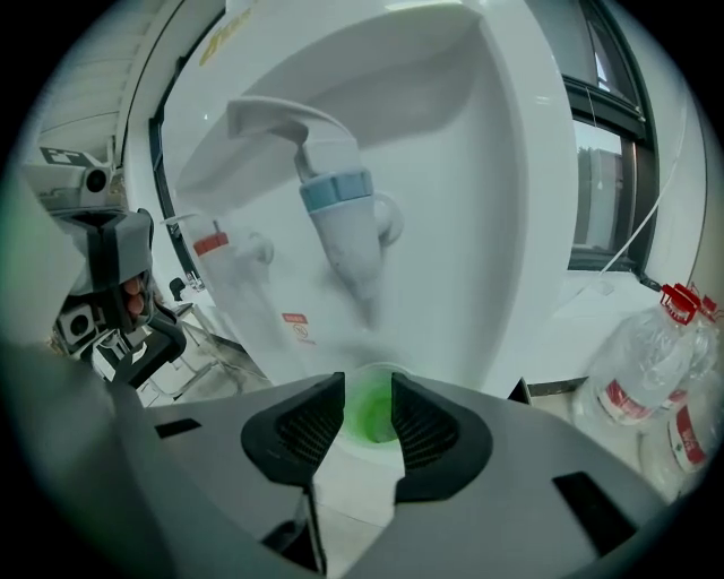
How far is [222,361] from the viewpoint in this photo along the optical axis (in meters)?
1.00

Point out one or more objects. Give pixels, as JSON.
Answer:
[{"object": "red tag", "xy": [212, 243]}, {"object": "pale cup", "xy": [365, 399]}, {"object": "white water dispenser", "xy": [476, 170]}]

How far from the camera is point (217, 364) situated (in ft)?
3.24

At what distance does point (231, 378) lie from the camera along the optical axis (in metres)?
0.91
